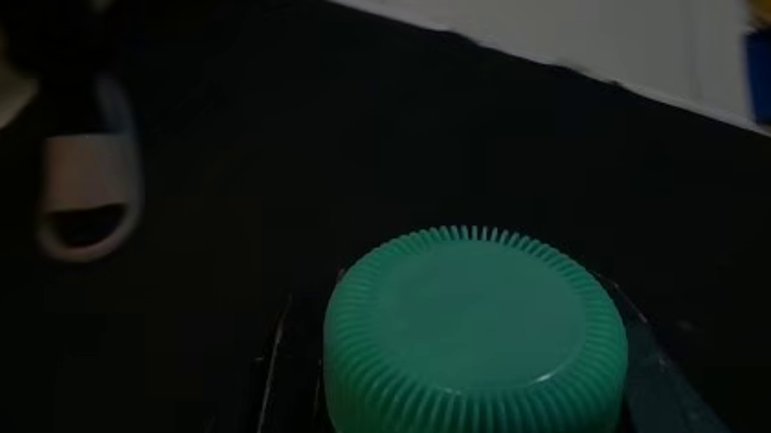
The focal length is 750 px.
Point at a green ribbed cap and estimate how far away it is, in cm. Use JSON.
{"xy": [476, 355], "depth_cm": 6.5}
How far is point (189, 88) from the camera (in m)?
1.031
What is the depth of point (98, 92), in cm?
90.6
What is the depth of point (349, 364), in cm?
6.6
